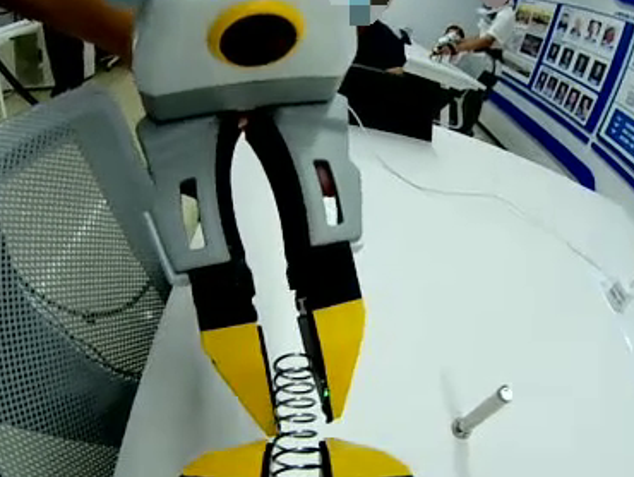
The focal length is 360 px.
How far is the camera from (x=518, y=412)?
0.801 feet

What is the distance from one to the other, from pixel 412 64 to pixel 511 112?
224.9cm

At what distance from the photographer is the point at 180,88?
10.6cm

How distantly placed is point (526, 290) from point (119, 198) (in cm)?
43.4

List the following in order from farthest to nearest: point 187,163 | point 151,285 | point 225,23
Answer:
point 151,285 > point 187,163 > point 225,23

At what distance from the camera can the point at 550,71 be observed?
2.712m

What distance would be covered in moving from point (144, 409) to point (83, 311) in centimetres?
8.5

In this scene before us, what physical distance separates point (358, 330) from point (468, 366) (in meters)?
0.197

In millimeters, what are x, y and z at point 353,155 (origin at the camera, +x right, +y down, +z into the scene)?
(56, -127, 539)

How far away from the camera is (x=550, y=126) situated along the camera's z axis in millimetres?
2756

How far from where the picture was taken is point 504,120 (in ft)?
11.778

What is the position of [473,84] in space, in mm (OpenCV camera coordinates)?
(961, -956, 1928)

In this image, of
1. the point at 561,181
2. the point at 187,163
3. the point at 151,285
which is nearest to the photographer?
the point at 187,163

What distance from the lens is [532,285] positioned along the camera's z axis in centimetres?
38.9

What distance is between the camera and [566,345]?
32.1 cm

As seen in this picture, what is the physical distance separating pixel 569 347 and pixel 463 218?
0.223 m

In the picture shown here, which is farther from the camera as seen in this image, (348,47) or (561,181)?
(561,181)

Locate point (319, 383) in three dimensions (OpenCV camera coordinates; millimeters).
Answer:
(1, 56, 131)

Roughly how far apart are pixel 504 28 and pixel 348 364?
9.216 feet

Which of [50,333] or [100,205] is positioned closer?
[50,333]

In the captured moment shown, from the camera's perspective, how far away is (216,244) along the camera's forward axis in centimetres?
12.5

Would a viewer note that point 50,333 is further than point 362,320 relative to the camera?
Yes

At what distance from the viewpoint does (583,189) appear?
2.761 feet
